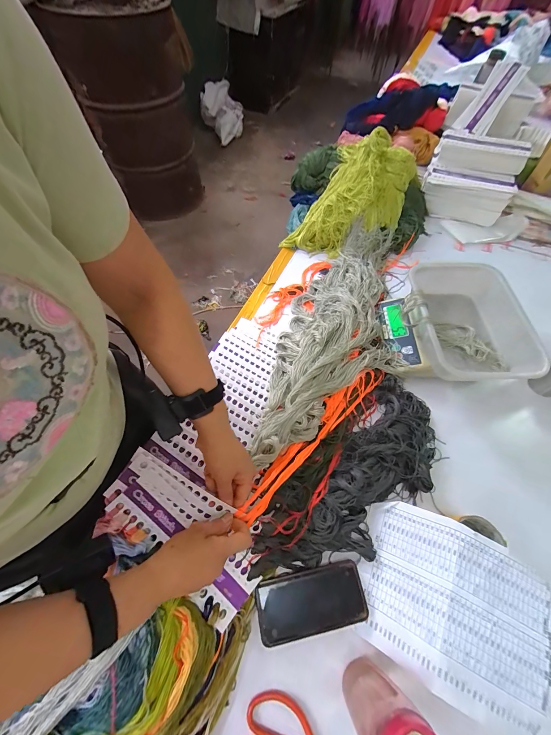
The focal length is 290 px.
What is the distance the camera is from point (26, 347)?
180mm

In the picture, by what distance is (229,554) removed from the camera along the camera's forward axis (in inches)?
14.86

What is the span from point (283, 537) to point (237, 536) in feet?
0.300

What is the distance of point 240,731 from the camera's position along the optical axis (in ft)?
1.273

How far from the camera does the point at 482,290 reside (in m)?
0.628

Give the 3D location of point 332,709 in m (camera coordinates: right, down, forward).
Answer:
(0.080, 0.477, 0.401)

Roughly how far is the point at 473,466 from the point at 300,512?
1.233ft

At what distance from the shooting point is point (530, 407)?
637mm

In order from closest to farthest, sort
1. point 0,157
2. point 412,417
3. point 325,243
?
point 0,157, point 412,417, point 325,243

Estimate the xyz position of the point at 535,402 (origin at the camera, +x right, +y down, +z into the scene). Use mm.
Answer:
(580, 79, 642)

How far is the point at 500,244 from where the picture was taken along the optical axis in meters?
0.879

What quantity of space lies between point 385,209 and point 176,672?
1.028 m

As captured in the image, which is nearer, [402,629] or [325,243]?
[402,629]

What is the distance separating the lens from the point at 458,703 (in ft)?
1.160

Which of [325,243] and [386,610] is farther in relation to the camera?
[325,243]

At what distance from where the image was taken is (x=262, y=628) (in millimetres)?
427

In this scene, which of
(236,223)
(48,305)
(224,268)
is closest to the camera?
(48,305)

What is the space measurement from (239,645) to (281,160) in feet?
9.168

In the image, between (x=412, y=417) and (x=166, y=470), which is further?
(x=412, y=417)

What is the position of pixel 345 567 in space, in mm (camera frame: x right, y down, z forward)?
(113, 325, 467)

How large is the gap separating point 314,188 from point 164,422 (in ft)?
2.646

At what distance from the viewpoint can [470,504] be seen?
21.32 inches
